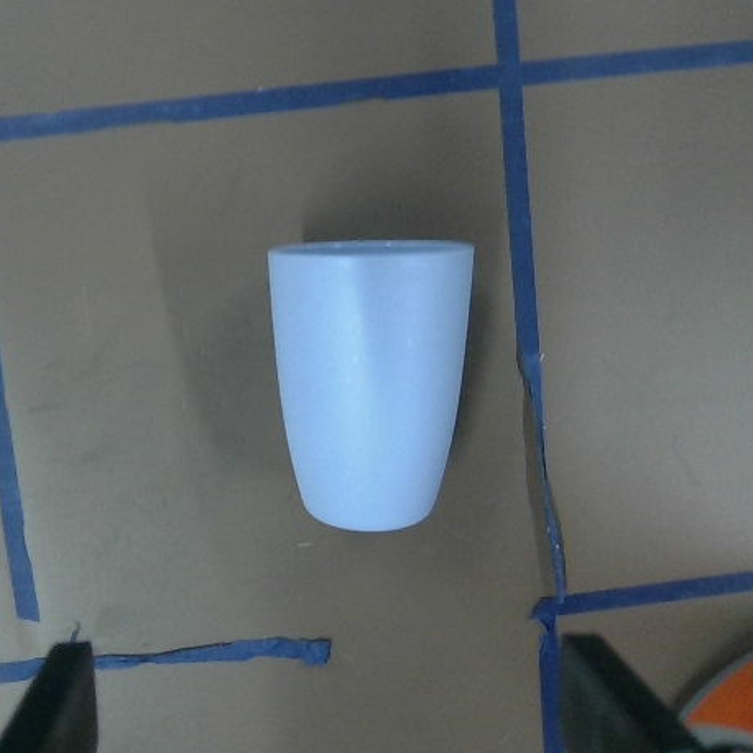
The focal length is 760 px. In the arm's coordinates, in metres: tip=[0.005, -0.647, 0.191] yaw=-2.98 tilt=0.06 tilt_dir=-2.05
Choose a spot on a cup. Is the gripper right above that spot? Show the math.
Cup: at (369, 313)
Spot straight below the gripper: (277, 481)
Error right in the image ≈ 0.030 m
Error up in the image ≈ 0.073 m
Image right, in the arm's axes = (cos(yaw), sin(yaw)) = (cos(-2.98), sin(-2.98)) = (-0.987, -0.161)
Image up, in the arm's axes = (-sin(yaw), cos(yaw)) = (0.161, -0.987)
Move = error right * image right + error up * image up = 0.030 * (-0.987, -0.161) + 0.073 * (0.161, -0.987) = (-0.018, -0.077) m
Goal = tip + move = (0.005, -0.647) + (-0.018, -0.077) = (-0.013, -0.724) m
Distance to move = sqrt((-0.018)^2 + (-0.077)^2) = 0.079 m
Lined up (within 0.02 m)? 0.079 >= 0.02, so no
